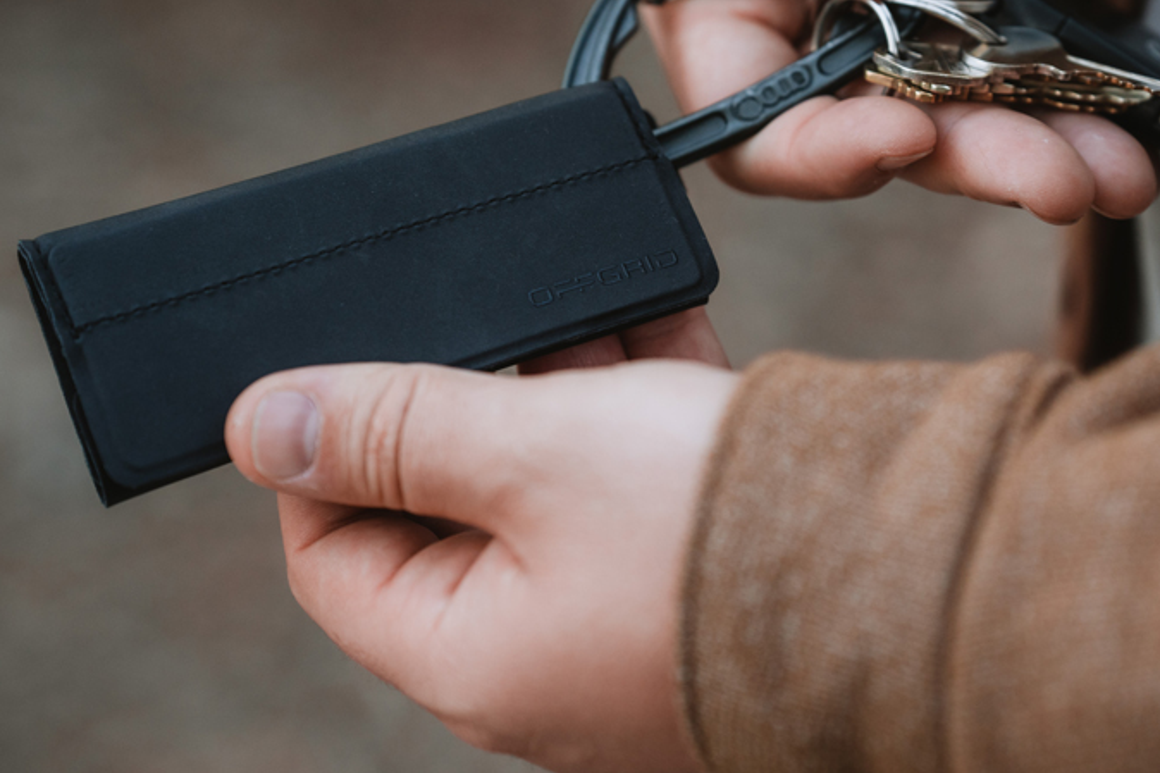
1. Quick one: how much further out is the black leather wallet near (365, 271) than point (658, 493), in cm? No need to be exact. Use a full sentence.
Taking point (658, 493) as the reference, the black leather wallet near (365, 271) is farther away by 3 centimeters.
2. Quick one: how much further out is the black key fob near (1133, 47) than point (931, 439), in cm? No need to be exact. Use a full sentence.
Taking point (931, 439) as the reference, the black key fob near (1133, 47) is farther away by 10 centimeters.
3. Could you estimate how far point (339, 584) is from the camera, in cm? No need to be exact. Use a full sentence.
From where the picture was taken, point (339, 584) is about 22 centimeters away.
